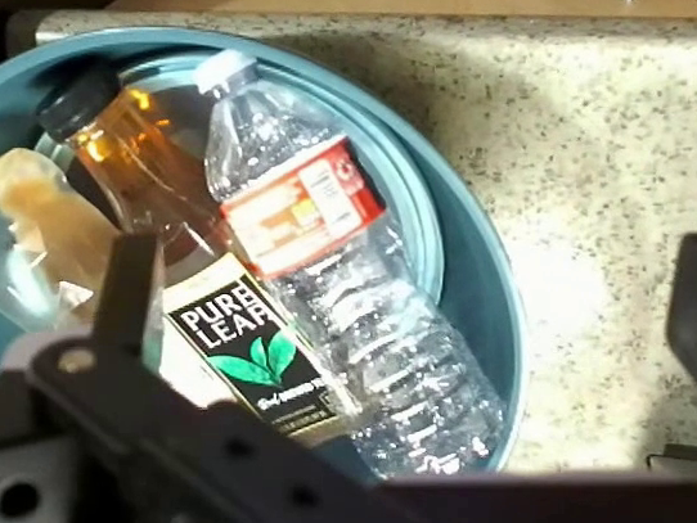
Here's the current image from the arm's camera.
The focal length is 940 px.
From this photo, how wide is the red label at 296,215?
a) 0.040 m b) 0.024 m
a) 0.040 m
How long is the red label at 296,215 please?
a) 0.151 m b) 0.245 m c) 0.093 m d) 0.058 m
d) 0.058 m
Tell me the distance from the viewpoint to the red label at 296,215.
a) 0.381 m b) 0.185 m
a) 0.381 m
